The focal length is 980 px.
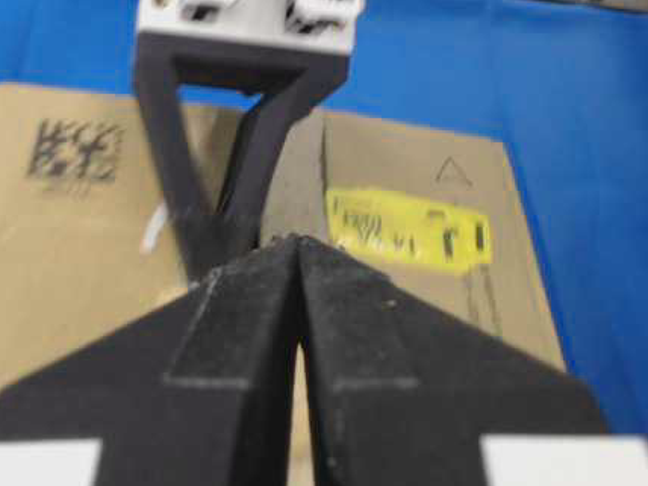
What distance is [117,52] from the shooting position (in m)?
0.578

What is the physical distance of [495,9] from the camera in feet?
2.248

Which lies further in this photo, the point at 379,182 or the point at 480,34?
the point at 480,34

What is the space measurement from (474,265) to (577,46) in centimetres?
37.8

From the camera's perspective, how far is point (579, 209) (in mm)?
548

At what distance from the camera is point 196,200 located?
11.07 inches

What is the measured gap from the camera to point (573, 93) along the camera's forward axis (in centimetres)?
63.0

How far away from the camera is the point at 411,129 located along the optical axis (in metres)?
0.393

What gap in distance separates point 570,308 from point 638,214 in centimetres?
9.6

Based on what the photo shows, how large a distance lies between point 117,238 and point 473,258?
0.403ft

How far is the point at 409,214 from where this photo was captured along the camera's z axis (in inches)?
13.98

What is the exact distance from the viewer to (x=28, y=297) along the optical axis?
29.8cm

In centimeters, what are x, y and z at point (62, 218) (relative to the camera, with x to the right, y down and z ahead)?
(-8.7, -0.8, 32.5)

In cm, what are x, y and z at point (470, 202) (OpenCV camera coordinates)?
(5.4, -1.5, 36.8)

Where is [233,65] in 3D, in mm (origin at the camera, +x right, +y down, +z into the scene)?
(-26, -51, 279)

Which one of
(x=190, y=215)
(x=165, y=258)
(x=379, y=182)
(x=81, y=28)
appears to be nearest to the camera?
(x=190, y=215)

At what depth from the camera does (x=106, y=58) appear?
571 millimetres

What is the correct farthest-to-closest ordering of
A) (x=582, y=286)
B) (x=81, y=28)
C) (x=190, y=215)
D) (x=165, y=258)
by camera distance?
(x=81, y=28), (x=582, y=286), (x=165, y=258), (x=190, y=215)

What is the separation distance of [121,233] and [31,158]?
4.8 centimetres

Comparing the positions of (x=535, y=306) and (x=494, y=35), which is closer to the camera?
(x=535, y=306)

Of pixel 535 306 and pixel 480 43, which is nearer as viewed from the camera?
pixel 535 306

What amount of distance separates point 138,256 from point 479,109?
0.334 meters

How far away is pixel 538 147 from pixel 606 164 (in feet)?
0.135
